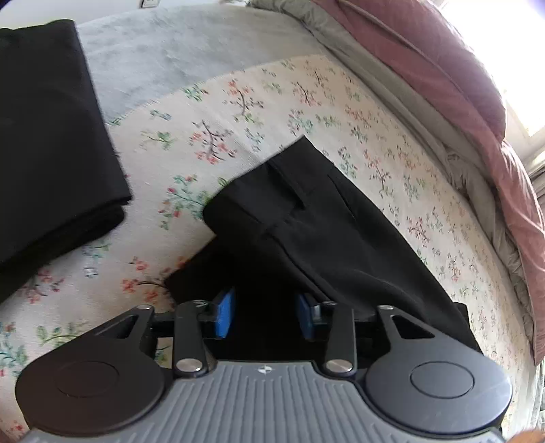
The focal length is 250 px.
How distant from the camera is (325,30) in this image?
48.6 centimetres

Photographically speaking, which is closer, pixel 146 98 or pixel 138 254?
pixel 138 254

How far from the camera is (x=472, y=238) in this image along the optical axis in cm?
43.7

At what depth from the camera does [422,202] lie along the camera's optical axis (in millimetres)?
370

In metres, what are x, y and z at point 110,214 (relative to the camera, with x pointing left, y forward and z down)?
(0.102, 0.141, -0.011)

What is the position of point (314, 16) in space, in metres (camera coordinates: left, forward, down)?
(-0.118, 0.475, -0.554)

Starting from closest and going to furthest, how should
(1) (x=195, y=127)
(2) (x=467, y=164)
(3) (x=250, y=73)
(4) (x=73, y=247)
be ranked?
(4) (x=73, y=247) < (1) (x=195, y=127) < (3) (x=250, y=73) < (2) (x=467, y=164)

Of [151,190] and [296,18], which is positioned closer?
[151,190]

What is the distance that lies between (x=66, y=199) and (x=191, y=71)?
9.16 inches

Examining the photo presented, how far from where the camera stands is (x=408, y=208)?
0.342 metres

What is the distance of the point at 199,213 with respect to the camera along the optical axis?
200 millimetres

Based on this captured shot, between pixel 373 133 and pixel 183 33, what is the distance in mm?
344

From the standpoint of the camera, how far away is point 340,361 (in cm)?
6.1

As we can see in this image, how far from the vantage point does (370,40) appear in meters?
0.453

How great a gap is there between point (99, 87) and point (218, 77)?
0.486 feet

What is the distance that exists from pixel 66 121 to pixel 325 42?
63.0 centimetres

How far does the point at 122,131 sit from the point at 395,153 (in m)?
0.404

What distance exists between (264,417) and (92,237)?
16.9cm

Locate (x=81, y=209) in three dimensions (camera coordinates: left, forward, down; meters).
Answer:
(0.107, 0.117, -0.012)

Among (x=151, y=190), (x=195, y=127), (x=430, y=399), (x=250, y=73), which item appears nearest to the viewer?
(x=430, y=399)

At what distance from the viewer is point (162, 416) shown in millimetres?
40

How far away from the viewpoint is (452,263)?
1.156 ft

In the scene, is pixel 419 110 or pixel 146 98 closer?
pixel 146 98
